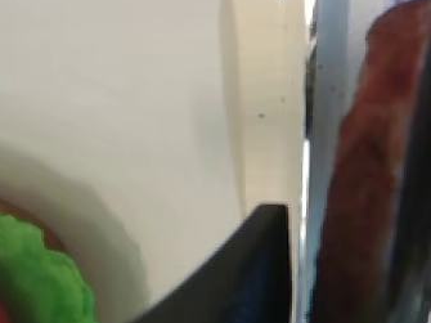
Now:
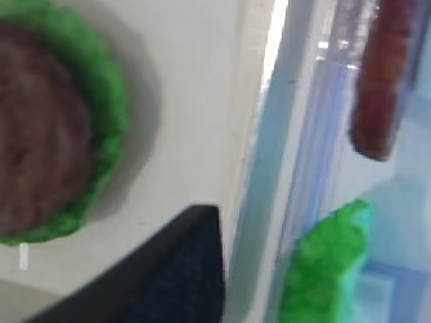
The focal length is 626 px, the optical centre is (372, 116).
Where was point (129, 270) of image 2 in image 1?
on the gripper
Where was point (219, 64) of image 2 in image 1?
[219, 205]
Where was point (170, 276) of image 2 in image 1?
on the gripper
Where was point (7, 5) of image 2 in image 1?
out of view
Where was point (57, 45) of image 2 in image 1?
out of view
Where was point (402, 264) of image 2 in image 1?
out of view
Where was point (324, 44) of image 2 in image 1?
hidden
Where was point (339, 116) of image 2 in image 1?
hidden
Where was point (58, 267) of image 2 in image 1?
out of view
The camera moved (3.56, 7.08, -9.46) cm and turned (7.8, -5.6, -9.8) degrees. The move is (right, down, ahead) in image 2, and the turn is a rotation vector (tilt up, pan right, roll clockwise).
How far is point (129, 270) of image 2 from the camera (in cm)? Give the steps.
Match in image 1: it moves with the camera, so can't triangulate
Depth ≈ 9.1 cm
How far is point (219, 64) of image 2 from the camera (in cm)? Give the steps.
Match in image 1: (219, 205)
Lens distortion: small
With the camera's turn undone = (219, 205) rotated by (-7.8, 5.6, 9.8) degrees = (259, 268)
Shift in y = 268 - 64 = 204 px
Pixels from centre = 268 - 116 = 152 px
Depth = (focal length · move down - pixels from centre · move ahead) / shift = (626 · 7.08 - 152 · (-9.46)) / 204 = (4432.08 - (-1437.92)) / 204 = 5870 / 204 = 28.8 cm
